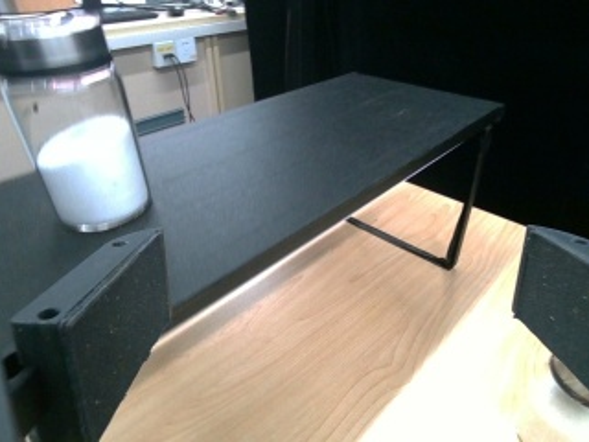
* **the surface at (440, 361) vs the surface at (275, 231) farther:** surface at (440, 361)
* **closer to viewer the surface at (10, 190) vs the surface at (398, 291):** surface at (10, 190)
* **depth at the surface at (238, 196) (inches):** 10.6
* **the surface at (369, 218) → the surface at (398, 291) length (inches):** 8.5
